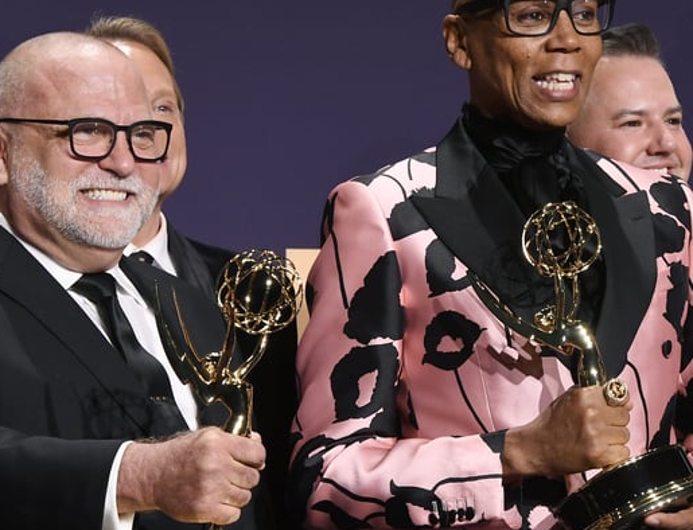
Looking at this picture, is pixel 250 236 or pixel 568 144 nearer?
pixel 568 144

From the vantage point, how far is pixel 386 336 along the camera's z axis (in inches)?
172

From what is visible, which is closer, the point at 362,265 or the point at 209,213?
the point at 362,265

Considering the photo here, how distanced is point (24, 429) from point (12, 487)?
0.41m

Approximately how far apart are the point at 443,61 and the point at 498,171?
2.44 metres

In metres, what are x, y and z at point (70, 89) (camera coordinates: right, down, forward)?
(-0.40, -0.26, 4.77)

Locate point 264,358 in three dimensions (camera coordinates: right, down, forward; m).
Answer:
(-0.13, 0.15, 5.32)

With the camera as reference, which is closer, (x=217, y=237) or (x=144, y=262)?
(x=144, y=262)

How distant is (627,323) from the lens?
444 cm

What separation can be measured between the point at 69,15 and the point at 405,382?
233 cm

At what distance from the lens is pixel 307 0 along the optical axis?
275 inches

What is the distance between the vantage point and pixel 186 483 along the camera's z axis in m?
3.76

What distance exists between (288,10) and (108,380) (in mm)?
2549

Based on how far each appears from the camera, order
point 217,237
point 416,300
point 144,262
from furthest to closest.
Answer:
point 217,237
point 144,262
point 416,300

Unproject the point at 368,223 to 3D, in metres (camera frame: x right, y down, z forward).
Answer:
(0.03, -0.06, 4.49)

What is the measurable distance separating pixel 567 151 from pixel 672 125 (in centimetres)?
192

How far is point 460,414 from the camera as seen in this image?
4.36m

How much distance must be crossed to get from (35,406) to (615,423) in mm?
880

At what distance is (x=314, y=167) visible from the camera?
272 inches

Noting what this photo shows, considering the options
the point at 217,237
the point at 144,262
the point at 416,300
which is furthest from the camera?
the point at 217,237

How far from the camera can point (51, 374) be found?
14.7ft

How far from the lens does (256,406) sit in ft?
17.2

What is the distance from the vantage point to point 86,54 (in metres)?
4.84
